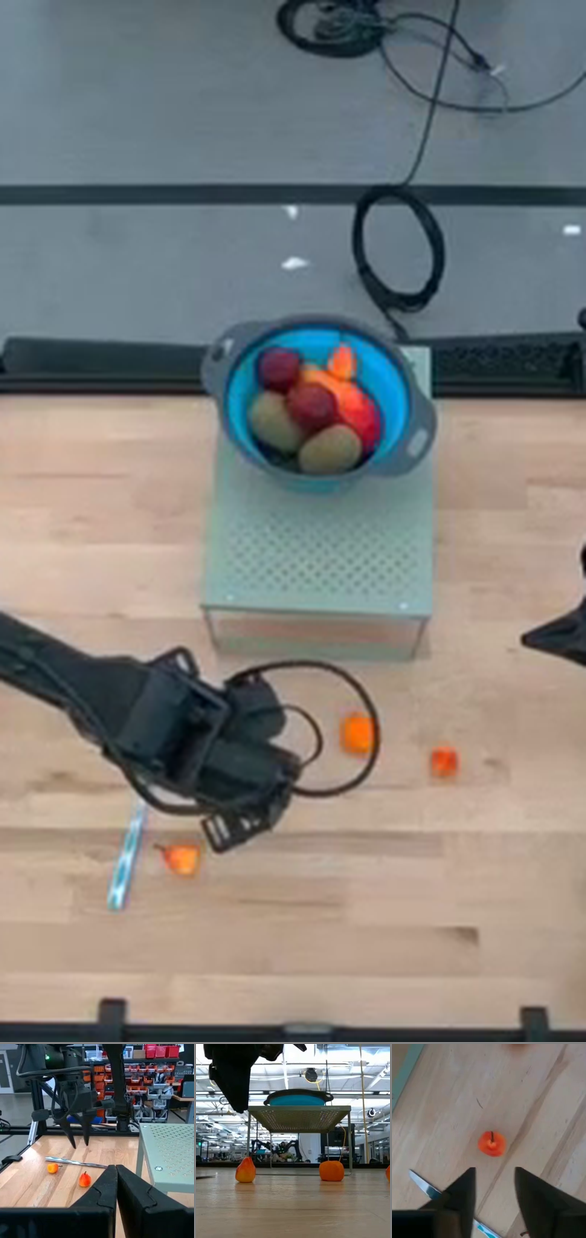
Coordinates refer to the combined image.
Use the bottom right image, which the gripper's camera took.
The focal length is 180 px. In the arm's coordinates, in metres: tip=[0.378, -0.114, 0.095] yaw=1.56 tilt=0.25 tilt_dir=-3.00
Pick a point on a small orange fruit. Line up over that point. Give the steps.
Small orange fruit: at (492, 1145)
Going straight down, the gripper lands at: (490, 1153)
Gap right in the image ≈ 0.002 m
Gap up in the image ≈ 0.009 m
Image right, in the arm's axes = (cos(yaw), sin(yaw)) = (cos(1.56), sin(1.56)) = (0.011, 1.000)
Image up, in the arm's axes = (-sin(yaw), cos(yaw)) = (-1.000, 0.011)
Move = gap right × image right + gap up × image up = 0.002 × (0.011, 1.000) + 0.009 × (-1.000, 0.011) = (-0.009, 0.002) m
New position = tip + move = (0.378, -0.114) + (-0.009, 0.002) = (0.369, -0.112) m
Length of the move = √((-0.009)² + 0.002²) = 0.009 m
Lined up to begin with (within 0.02 m)? 0.009 < 0.02, so yes
